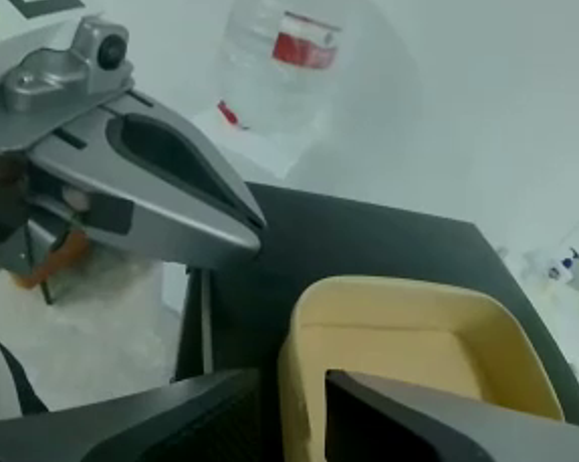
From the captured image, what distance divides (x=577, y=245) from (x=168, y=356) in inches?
59.39

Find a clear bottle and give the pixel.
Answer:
(291, 25)

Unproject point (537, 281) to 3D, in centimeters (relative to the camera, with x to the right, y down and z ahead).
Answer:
(78.7, 16.7, 79.9)

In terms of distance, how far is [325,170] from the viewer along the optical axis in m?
0.982

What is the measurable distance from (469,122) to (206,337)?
33.85 inches

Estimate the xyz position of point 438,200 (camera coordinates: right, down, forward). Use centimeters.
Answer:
(47.0, -9.4, 89.4)

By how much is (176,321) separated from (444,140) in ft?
3.917

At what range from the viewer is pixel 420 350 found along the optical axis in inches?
6.47

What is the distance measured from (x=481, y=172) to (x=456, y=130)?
0.496 ft

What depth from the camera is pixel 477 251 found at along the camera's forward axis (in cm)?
32.7

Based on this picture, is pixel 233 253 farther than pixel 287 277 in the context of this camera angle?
No

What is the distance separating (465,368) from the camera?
0.550 feet

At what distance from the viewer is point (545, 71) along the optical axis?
0.574 metres

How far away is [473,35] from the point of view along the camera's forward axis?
0.604 metres

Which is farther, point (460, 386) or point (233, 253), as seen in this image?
point (460, 386)

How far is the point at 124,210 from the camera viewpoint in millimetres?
107

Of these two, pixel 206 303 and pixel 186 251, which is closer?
pixel 186 251

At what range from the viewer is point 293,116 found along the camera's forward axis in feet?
2.307
